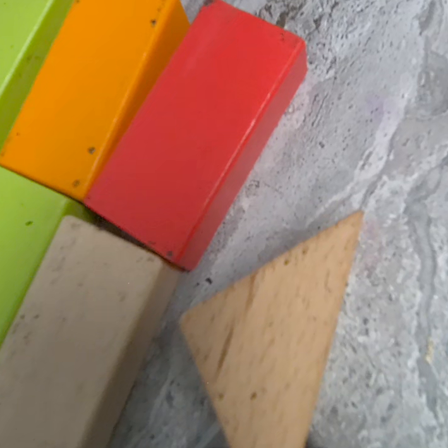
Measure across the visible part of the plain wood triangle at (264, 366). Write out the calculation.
Physical size ≈ 2.9 cm
Endpoints: (187, 346), (321, 381)
Size in the image = sqrt((321 - 187)^2 + (381 - 346)^2) = 138 px
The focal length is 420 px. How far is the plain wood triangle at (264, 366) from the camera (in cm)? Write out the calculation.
Depth = focal length * physical size / size in the image = 420 * 2.9 / 138 = 8.8 cm
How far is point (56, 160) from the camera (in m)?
0.105
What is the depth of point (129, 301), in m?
0.096
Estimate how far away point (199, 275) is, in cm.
10.9
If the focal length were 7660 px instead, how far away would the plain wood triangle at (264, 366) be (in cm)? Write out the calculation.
Depth = focal length * physical size / size in the image = 7660 * 2.9 / 138 = 161.0 cm
